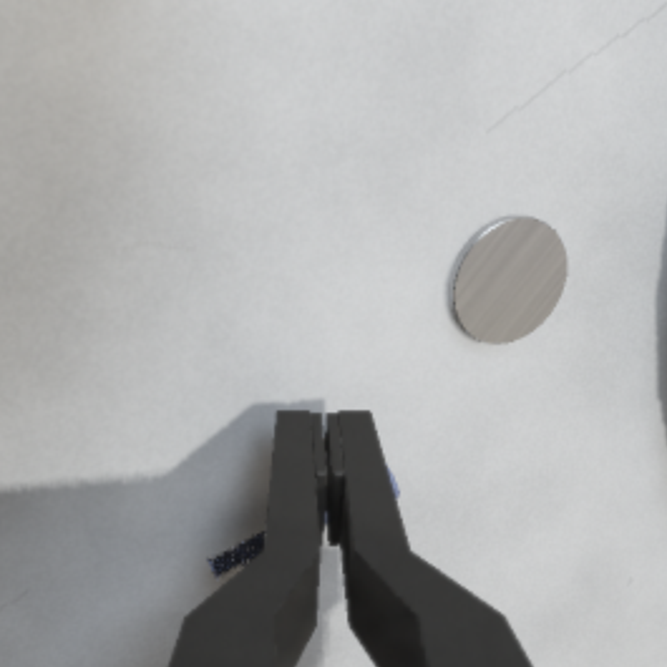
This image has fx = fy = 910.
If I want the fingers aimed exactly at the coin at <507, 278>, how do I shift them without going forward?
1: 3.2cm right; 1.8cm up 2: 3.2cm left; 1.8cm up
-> 1
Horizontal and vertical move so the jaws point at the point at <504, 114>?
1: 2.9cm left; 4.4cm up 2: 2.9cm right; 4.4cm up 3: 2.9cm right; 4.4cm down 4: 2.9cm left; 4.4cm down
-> 2
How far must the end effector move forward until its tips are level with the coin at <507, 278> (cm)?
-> 2.1cm
